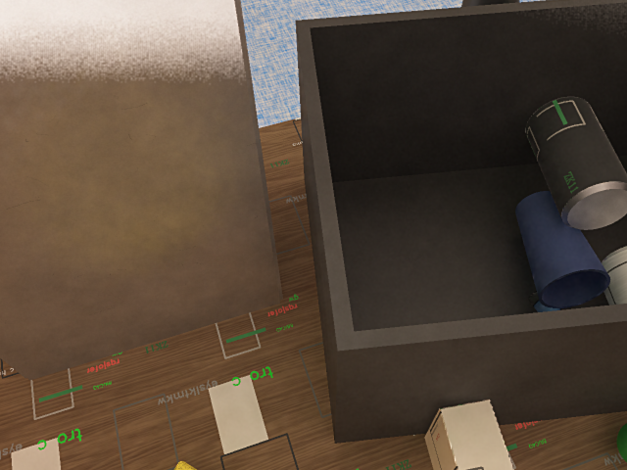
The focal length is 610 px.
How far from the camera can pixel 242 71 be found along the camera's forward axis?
14.15 inches

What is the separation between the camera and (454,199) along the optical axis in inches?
26.84

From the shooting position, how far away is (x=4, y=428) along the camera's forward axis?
0.56 metres

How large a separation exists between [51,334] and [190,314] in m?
0.12

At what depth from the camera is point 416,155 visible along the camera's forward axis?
2.203 feet

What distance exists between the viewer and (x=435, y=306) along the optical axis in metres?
0.61

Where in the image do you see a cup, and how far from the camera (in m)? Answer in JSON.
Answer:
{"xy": [558, 255], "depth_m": 0.556}

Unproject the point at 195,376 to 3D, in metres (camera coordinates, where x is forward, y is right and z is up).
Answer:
(0.581, -0.112, -0.135)

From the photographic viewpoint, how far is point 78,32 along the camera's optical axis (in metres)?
0.31

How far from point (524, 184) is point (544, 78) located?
0.14 meters

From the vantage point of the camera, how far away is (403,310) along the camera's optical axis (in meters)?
0.61

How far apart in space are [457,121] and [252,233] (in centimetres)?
26.5

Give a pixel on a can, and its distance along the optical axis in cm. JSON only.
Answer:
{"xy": [579, 164], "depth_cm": 54.7}

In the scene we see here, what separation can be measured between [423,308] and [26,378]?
39.0 centimetres

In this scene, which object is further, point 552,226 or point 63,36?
point 552,226

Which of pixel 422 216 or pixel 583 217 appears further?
pixel 422 216

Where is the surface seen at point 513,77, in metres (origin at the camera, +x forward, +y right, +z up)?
(0.587, 0.193, 0.152)

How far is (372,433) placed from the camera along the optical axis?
52.8 centimetres

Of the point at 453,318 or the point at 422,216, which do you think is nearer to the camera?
the point at 453,318
